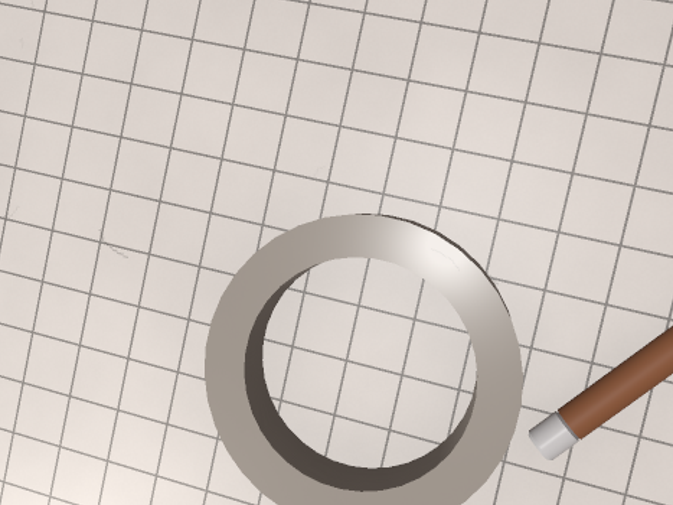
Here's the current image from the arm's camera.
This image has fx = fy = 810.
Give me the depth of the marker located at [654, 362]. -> 259 millimeters
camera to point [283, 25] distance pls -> 284 millimeters
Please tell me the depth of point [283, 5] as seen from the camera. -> 284 millimeters
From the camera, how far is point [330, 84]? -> 283 millimeters
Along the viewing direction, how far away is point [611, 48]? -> 267 millimeters
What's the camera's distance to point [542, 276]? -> 275 millimeters
